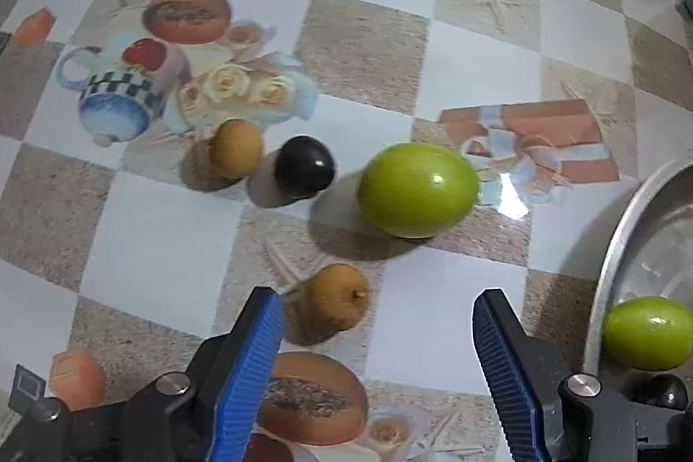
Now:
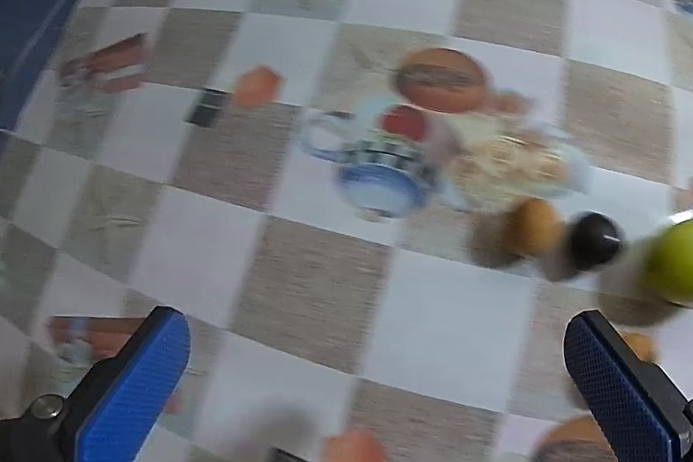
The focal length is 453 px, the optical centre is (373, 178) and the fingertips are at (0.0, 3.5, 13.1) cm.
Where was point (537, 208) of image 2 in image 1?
[236, 129]
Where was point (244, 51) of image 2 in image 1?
out of view
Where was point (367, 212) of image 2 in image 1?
[99, 138]
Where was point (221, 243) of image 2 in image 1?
out of view
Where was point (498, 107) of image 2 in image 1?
[234, 37]
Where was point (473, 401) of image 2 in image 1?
[177, 325]
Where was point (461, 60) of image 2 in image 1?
out of view
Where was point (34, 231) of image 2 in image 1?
out of view
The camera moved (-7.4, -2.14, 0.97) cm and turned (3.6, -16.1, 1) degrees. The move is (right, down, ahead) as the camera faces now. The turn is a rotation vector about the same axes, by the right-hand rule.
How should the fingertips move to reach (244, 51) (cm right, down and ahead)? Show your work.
Match in image 1: out of view, so can't triangulate
Depth ≈ 26.5 cm
Right of the camera ≈ -7.9 cm
Down from the camera ≈ -7.9 cm
From the fingertips = (right, down, depth) − fingertips = (-7.9, -7.9, 26.5) − (0.0, 3.5, 13.1) = (-7.9, -11.4, 13.4) cm
If I closed now, would that point be between the fingertips? no
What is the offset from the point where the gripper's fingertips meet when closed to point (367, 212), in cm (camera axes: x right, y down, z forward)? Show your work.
Match in image 1: (99, 138)
Lens distortion: too large to triangulate
Depth ≈ 21.7 cm
Right of the camera = (x − centre x) × depth ÷ focal length = (367 − 373) × 21.7 ÷ 453 = -0.3 cm
Down from the camera = (y − centre y) × depth ÷ focal length = (212 − 178) × 21.7 ÷ 453 = 1.6 cm
From the fingertips = (right, down, depth) − fingertips = (-0.3, 1.6, 21.7) − (0.0, 3.5, 13.1) = (-0.3, -1.9, 8.6) cm
If I closed now, would that point be between the fingertips? no
